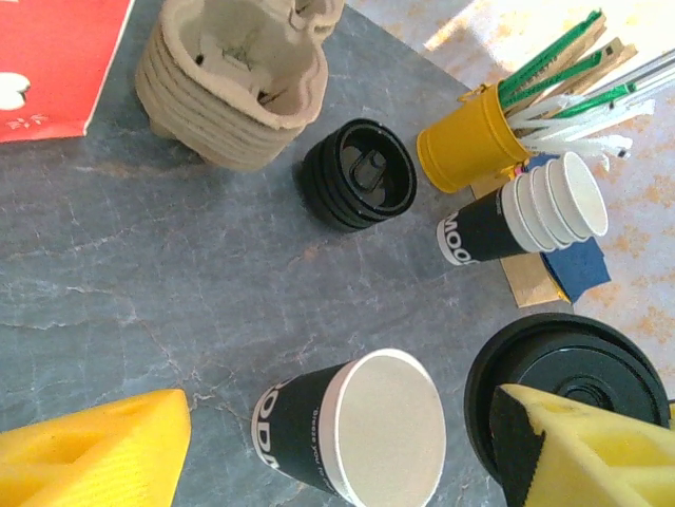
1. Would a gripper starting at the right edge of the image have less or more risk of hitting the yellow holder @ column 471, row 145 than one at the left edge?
more
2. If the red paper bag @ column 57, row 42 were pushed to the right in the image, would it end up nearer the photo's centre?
yes
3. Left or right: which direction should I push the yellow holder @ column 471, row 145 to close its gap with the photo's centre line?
left
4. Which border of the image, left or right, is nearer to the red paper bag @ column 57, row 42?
left
